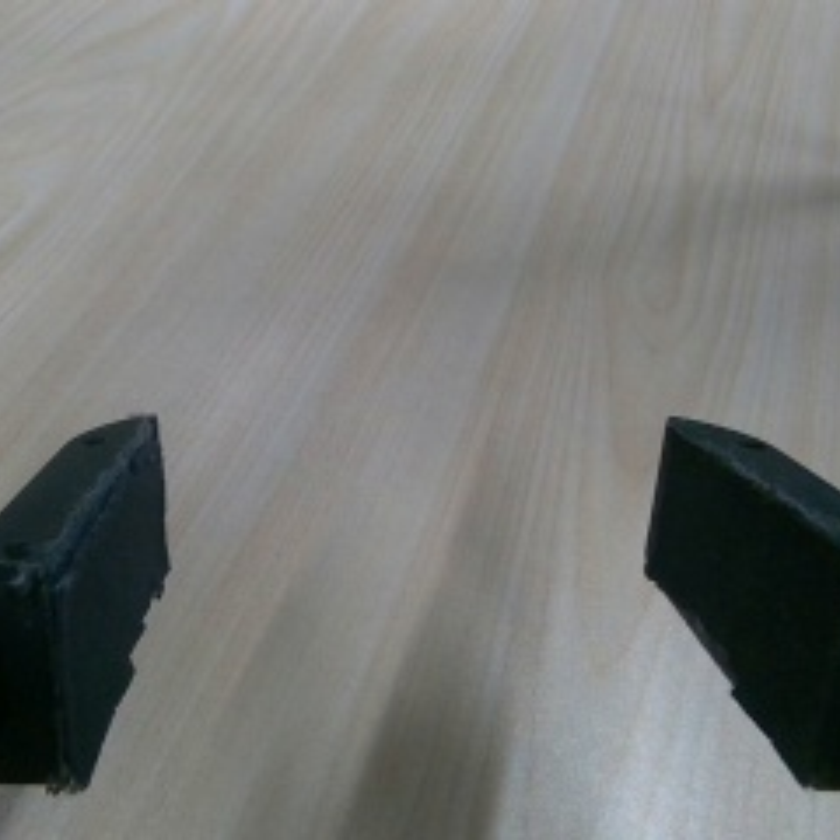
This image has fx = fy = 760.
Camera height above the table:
13.3 centimeters
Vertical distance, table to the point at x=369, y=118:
0.0 centimeters
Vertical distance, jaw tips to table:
3.7 centimeters
